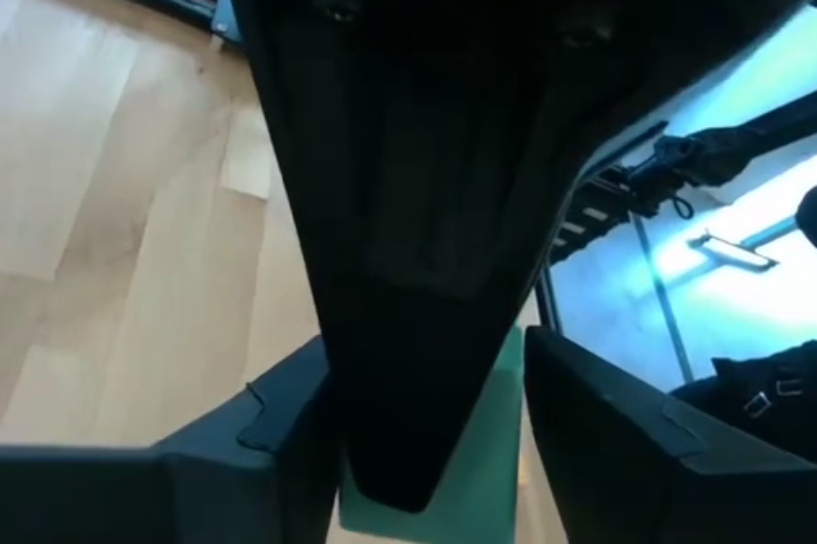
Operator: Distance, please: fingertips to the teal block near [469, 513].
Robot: 3.2 centimeters
